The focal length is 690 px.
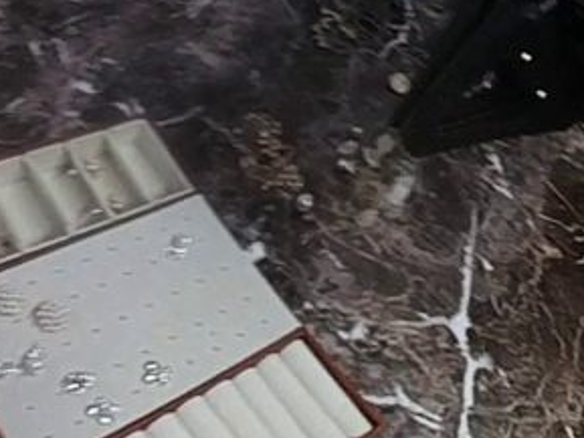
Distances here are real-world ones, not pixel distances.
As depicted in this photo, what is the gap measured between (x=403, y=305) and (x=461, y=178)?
129mm

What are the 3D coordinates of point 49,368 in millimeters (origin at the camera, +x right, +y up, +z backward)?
(-102, -64, -277)

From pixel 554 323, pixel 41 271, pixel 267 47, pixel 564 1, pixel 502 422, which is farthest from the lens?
pixel 267 47

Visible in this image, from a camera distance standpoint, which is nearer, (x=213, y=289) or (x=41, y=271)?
(x=41, y=271)

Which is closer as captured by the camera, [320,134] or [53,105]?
[53,105]

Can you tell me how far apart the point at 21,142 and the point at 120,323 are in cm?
13.2

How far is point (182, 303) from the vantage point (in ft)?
1.044

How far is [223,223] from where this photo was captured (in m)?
0.386

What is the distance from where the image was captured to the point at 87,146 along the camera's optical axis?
0.355 meters

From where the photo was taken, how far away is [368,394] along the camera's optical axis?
1.148 ft

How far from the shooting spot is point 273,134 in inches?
17.37

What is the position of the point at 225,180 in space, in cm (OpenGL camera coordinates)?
(-3.9, 2.2, -40.4)

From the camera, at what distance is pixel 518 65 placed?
0.917 feet

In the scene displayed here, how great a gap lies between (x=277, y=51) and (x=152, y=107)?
0.122 m

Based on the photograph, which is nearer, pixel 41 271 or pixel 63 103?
pixel 41 271

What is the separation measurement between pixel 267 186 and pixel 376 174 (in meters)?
0.082

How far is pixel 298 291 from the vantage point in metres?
0.376

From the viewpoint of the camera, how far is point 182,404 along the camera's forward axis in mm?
290

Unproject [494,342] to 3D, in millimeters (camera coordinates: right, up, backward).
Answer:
(119, -75, -399)

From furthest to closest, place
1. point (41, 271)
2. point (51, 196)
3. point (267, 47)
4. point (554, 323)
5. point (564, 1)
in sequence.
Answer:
1. point (267, 47)
2. point (554, 323)
3. point (51, 196)
4. point (41, 271)
5. point (564, 1)

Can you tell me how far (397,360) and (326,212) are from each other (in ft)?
0.330

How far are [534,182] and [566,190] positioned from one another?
32 mm

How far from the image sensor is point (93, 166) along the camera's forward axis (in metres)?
0.349
